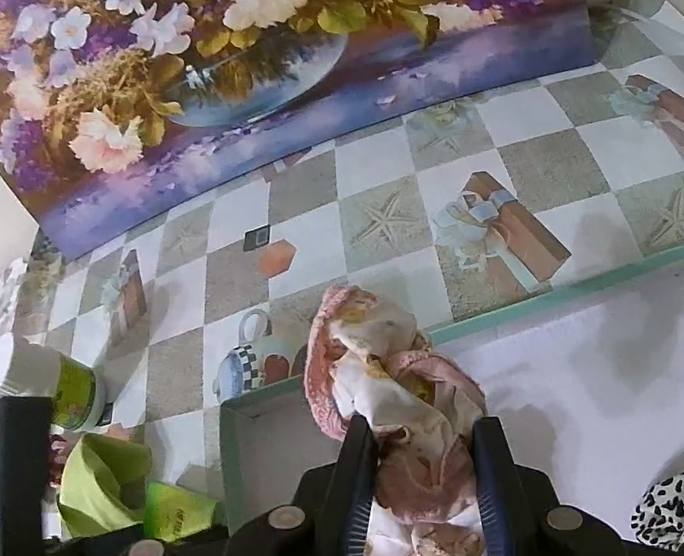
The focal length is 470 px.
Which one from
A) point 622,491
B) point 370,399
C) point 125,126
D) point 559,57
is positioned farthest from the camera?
point 125,126

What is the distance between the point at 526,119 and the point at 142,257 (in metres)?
0.37

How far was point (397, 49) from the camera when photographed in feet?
1.14

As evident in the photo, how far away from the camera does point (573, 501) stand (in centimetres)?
19.3

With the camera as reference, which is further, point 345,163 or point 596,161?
point 345,163

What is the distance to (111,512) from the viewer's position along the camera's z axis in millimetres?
279

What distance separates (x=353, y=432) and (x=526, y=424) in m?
0.15

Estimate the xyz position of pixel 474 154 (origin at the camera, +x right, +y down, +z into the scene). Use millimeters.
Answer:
(95, -92, 328)

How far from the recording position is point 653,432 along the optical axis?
0.627ft

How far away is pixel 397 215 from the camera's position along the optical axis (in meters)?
0.33

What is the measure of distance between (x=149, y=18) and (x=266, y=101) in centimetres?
13.0

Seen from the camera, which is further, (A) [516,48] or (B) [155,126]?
(B) [155,126]

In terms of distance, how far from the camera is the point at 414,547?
0.11 m

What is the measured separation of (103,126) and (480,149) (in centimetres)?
34.1

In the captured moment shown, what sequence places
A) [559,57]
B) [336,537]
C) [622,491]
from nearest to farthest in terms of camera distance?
[336,537]
[622,491]
[559,57]

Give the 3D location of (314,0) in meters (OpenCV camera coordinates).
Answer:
(-0.029, -0.215, 0.320)

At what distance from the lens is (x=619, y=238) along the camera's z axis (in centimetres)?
25.1

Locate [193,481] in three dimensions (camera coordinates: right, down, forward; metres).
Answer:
(-0.108, 0.138, 0.294)

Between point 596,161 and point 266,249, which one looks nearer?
point 596,161

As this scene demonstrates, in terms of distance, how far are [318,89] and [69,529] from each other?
0.40 m

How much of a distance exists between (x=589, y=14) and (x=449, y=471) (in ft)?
1.53

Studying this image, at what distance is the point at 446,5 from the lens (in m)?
0.32

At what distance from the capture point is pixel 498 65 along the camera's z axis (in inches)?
13.71
